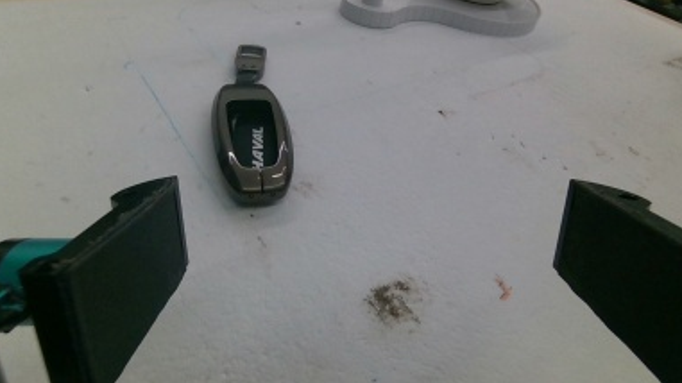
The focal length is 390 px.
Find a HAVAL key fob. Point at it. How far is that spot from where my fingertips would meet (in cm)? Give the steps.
Where the fingertips would meet: pixel (366, 194), depth ≈ 11.2 cm
HAVAL key fob: pixel (251, 126), depth ≈ 20.7 cm
Forward = object depth - fingertip depth = 20.7 - 11.2 = 9.5 cm
Right of the fingertips ≈ -5.2 cm
Down from the fingertips ≈ -3.0 cm
Distance = √(forward² + right² + down²) = √(9.5² + (-5.2)² + (-3.0)²) = 11.2 cm
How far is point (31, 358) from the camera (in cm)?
11.1
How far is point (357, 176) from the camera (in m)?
0.213
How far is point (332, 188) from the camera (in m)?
0.202
